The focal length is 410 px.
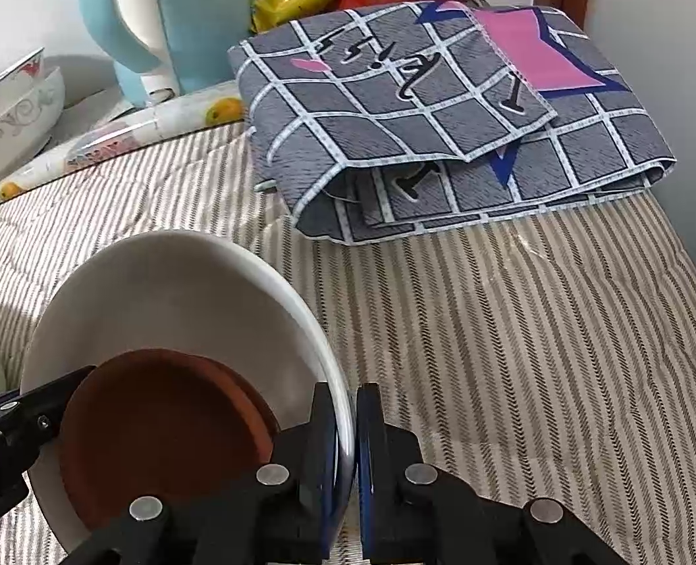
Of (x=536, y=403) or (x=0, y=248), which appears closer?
(x=536, y=403)

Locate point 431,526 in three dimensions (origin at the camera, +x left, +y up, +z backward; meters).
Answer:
(-0.016, -0.045, -0.064)

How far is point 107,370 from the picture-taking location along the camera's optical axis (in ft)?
0.35

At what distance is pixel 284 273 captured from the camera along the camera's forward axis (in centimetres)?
21.2

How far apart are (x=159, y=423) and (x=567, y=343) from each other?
0.577 ft

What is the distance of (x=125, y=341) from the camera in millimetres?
137

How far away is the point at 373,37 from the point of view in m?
0.24

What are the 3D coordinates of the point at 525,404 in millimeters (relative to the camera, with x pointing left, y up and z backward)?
(-78, -53, -160)

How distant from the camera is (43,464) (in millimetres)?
100

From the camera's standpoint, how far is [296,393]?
12.9 centimetres

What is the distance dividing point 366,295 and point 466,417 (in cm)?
7.6

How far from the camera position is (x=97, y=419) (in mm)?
102

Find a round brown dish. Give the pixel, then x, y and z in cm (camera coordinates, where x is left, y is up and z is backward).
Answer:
(167, 429), at (5.4, -4.4, -10.8)

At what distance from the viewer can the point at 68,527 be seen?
9.4 cm

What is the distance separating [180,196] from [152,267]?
0.15 m

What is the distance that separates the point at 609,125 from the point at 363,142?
0.16m

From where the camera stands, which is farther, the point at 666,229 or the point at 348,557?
the point at 666,229

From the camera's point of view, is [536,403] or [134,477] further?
[536,403]
